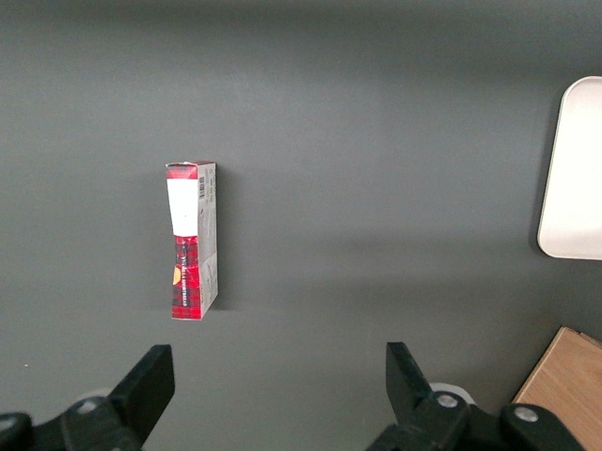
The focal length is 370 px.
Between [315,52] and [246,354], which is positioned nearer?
[315,52]

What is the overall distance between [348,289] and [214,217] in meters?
0.232

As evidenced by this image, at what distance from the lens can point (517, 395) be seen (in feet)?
1.995

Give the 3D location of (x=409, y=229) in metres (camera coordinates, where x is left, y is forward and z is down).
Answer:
(-0.160, 0.551, -0.001)

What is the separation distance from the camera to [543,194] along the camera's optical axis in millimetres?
542

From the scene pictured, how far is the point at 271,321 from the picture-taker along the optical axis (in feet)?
1.908

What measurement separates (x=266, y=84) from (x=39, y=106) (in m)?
0.324

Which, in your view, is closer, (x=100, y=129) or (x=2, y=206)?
(x=2, y=206)

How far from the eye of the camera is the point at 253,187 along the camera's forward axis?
0.537m

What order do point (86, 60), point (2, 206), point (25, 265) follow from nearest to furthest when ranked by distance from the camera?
point (2, 206) < point (86, 60) < point (25, 265)

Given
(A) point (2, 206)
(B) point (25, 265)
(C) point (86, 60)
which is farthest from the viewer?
(B) point (25, 265)

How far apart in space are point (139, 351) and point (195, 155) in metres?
0.335

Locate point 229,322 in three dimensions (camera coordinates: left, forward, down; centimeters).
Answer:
(11.9, 58.2, 14.8)

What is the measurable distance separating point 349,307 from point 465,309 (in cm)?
18.5

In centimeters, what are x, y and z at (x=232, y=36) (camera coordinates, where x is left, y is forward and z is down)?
(9.7, 49.5, -26.5)

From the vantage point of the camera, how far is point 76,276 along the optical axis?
56.3 cm

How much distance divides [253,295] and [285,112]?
0.281 meters

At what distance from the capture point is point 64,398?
61.3cm

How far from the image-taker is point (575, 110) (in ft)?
1.685

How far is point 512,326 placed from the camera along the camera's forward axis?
584 millimetres

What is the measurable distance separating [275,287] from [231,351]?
0.436 ft

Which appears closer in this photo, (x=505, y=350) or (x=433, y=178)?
(x=433, y=178)

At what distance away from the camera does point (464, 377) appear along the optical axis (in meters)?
0.607
